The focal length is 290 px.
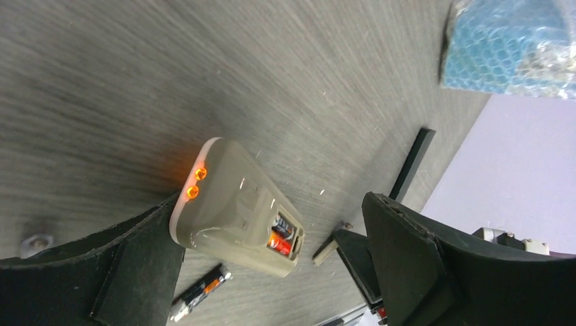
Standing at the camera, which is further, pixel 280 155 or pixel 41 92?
pixel 280 155

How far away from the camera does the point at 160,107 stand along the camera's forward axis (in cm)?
12.0

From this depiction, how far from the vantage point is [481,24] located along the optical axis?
0.903ft

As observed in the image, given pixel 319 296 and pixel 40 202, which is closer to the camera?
pixel 40 202

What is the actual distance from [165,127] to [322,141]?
0.127 m

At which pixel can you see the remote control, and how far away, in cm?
[227, 208], 12.0 cm

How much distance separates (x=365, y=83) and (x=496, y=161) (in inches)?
23.73

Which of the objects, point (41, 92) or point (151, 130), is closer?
point (41, 92)

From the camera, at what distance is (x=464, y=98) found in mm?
501

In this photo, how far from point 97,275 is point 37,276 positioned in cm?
1.9

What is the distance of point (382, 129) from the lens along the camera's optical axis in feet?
0.975

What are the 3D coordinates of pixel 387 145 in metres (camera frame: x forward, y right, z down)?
(0.330, 0.112, -0.021)

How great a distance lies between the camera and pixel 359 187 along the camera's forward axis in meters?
0.324

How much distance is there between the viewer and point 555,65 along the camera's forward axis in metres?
0.268

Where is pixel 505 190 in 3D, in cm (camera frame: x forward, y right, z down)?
(64.3, 48.2, 6.0)

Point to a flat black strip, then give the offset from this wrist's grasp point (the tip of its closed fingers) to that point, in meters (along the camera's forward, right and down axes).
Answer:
[411,163], offset (0.252, 0.173, -0.019)

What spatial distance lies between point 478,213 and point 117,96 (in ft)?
2.465

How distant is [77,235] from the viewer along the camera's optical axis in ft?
0.385

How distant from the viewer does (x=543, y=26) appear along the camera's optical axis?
25.7 centimetres
